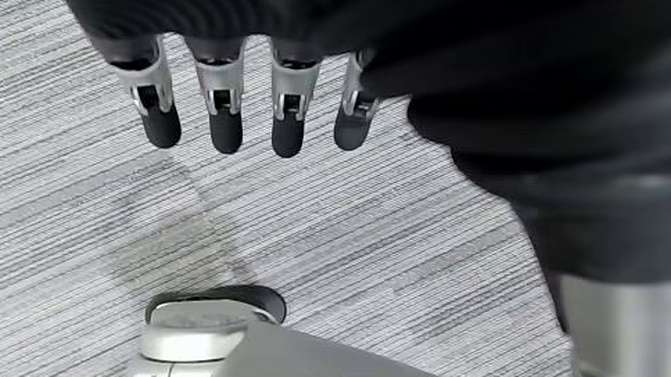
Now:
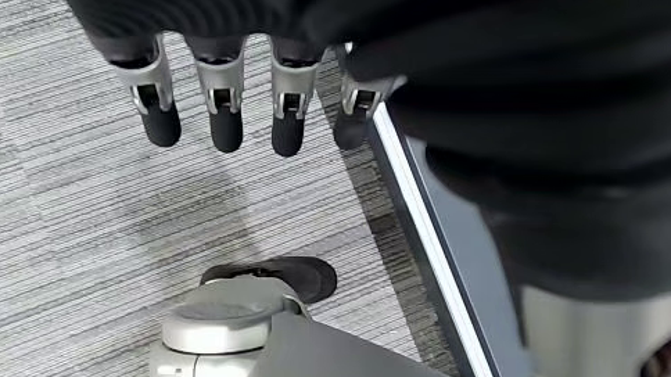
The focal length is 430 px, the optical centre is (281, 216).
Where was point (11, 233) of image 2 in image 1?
[190, 249]
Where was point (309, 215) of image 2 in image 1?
[467, 212]
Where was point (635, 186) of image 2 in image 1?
on the gripper
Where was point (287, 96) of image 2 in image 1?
on the gripper
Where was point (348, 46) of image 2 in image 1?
on the gripper
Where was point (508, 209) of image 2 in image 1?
on the gripper
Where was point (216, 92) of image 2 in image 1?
on the gripper
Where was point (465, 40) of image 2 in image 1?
on the gripper
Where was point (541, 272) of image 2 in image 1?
on the gripper
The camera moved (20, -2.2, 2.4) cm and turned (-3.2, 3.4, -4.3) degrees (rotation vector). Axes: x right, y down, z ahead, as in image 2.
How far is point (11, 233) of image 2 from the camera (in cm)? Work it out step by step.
Same point in image 1: (190, 249)
Lens distortion: small
Corrected for the turn = (190, 249) rotated by (3.2, -3.4, 4.3) degrees = (162, 217)
Disparity in x = 162 - 11 = 151 px
Pixels from centre = 162 - 281 = -119 px
Depth = (focal length * move right - pixels from centre * move ahead) / disparity = (430 * 20 - (-119) * 2.4) / 151 = (8600 - (-285.6)) / 151 = 8885.6 / 151 = 58.8 cm
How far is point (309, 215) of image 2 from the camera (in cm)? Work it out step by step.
Same point in image 1: (467, 212)
Lens distortion: small
Corrected for the turn = (467, 212) rotated by (3.2, -3.4, 4.3) degrees = (438, 201)
Disparity in x = 438 - 309 = 129 px
Pixels from centre = 438 - 281 = 157 px
Depth = (focal length * move right - pixels from centre * move ahead) / disparity = (430 * 20 - 157 * 2.4) / 129 = (8600 - 376.8) / 129 = 8223.2 / 129 = 63.7 cm
